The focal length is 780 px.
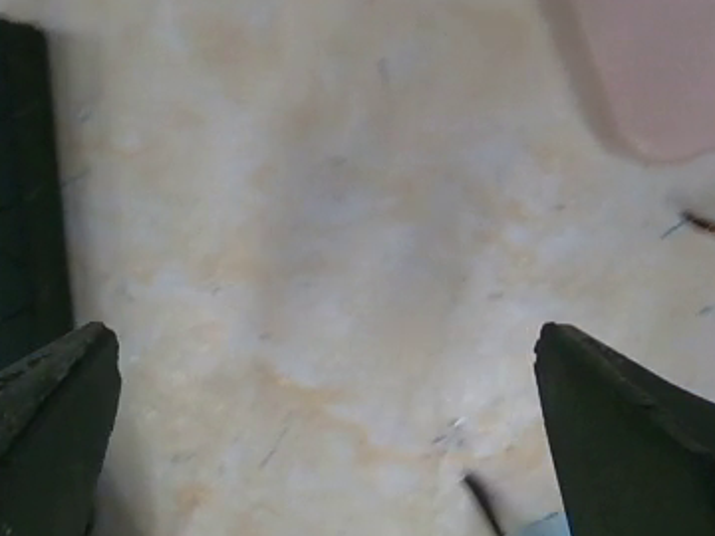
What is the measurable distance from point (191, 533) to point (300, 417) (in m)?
0.06

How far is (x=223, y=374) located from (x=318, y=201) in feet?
0.21

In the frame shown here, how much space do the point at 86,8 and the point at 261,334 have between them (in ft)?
0.37

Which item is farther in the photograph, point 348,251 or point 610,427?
point 348,251

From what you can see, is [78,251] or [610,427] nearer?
[610,427]

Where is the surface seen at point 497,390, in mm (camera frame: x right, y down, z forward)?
(44, 38, 249)

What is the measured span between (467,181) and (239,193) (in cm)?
7.0

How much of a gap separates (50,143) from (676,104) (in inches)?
6.92

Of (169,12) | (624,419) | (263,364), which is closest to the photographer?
(624,419)

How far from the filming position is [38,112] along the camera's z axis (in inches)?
8.66

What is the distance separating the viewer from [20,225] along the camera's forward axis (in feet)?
0.69

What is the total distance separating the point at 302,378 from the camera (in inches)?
9.84

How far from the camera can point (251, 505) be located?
0.26 m

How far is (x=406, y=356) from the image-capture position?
0.812 ft

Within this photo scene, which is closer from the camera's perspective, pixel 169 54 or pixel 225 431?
pixel 169 54

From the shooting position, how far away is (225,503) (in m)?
0.26

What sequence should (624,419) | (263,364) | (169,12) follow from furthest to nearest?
(263,364), (169,12), (624,419)

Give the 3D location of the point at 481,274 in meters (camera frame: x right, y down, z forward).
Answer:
(0.038, 0.002, 0.241)

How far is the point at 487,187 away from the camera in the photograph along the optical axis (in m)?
0.24

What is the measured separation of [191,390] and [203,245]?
48 mm

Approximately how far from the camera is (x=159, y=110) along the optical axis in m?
0.23

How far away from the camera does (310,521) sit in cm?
25.9

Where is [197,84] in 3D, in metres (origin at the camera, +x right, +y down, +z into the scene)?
(-0.048, -0.056, 0.233)
